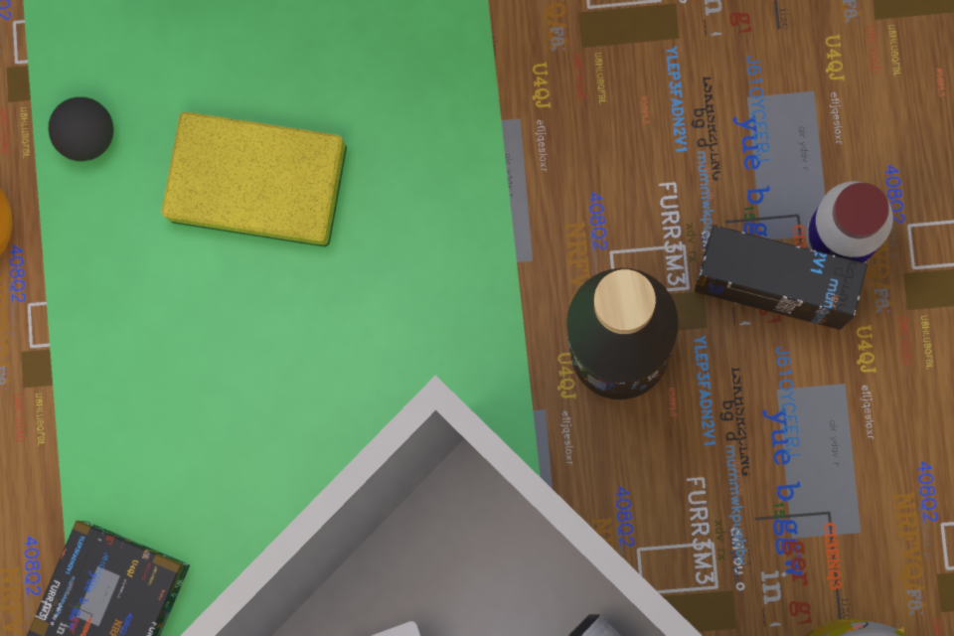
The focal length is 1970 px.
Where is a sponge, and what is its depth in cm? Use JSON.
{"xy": [254, 179], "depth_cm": 119.6}
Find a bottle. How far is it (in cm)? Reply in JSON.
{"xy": [851, 222], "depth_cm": 110.0}
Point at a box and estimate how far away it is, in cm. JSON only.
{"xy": [780, 277], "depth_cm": 112.6}
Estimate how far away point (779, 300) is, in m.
1.14
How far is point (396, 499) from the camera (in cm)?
114.7
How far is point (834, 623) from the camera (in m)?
1.13
